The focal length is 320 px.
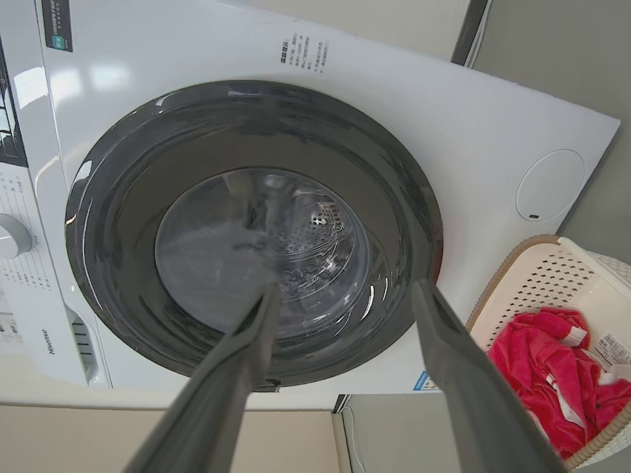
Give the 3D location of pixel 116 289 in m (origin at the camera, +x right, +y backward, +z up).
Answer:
(-0.263, -0.441, -0.070)

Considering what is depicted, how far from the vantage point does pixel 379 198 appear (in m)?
0.395

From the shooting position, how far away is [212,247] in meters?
0.485

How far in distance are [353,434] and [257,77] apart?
4.699 feet

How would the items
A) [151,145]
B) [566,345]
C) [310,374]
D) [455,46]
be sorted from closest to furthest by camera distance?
[151,145], [566,345], [310,374], [455,46]

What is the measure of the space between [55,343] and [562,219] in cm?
83.3

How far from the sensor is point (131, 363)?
1.846 ft

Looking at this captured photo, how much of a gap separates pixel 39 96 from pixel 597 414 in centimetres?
72.9

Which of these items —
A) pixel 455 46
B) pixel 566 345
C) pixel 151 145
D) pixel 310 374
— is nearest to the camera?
pixel 151 145

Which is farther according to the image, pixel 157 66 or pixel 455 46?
pixel 455 46

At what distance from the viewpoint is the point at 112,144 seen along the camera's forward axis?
0.332 metres

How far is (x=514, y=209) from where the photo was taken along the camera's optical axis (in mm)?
449

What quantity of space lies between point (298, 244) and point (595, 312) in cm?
44.8

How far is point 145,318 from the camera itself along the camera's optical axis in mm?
479

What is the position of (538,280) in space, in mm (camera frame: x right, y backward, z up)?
(330, -445, -66)

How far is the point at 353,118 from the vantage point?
33.6 cm

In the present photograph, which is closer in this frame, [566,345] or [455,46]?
[566,345]

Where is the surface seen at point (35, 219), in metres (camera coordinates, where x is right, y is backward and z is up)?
(-0.353, -0.420, 0.021)

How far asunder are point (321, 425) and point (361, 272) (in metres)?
1.114

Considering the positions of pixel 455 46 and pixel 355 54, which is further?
pixel 455 46

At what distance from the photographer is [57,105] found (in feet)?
1.152

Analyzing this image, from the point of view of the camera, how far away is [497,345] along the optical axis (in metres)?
0.480

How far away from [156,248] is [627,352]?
2.082 ft
